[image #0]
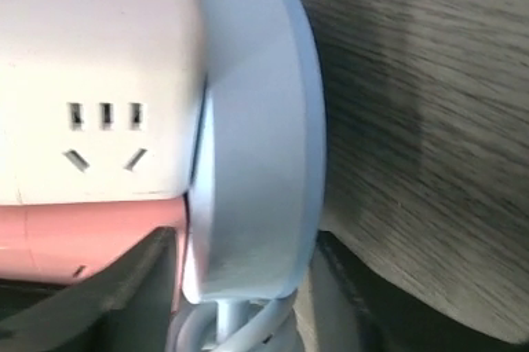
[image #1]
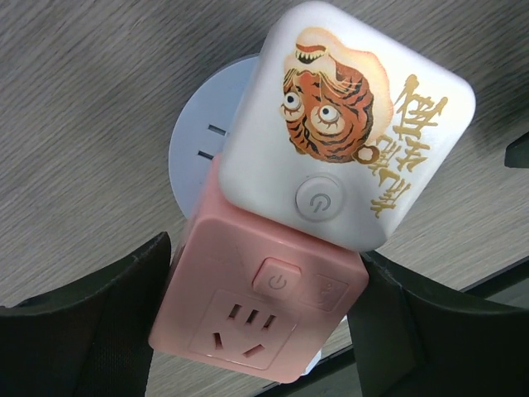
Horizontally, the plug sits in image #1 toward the right.
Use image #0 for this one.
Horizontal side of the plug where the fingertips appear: right
